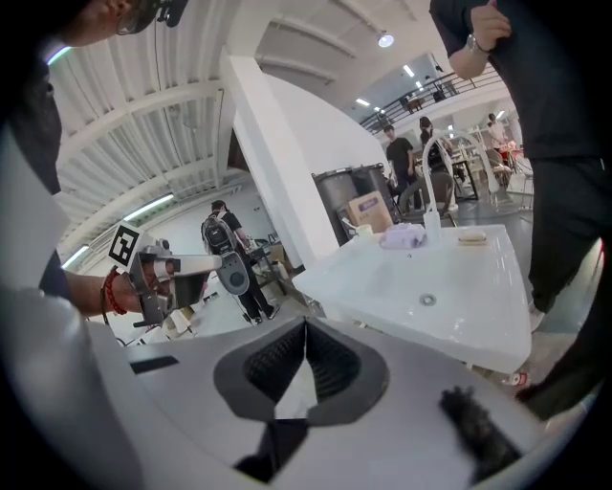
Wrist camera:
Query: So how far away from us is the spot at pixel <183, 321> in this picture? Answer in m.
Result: Looks like 2.137 m.
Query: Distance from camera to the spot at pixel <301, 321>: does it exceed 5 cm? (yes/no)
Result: yes
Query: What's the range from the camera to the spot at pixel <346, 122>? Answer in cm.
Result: The depth is 276.3 cm.
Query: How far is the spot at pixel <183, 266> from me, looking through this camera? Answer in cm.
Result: 17.7 cm from the camera.
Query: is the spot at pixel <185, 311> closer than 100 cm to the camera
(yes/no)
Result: no
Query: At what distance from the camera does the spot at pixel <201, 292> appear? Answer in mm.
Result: Roughly 217 mm.
